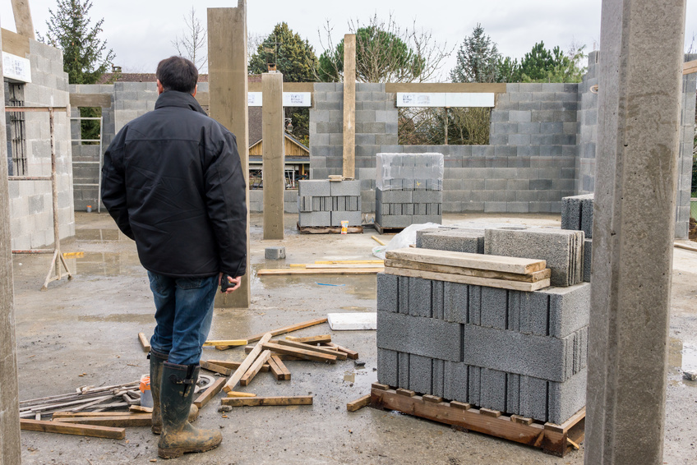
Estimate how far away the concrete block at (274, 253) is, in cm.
1022.7
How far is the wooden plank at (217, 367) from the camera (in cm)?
502.7
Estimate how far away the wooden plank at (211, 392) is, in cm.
452.0
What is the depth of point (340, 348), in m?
5.430
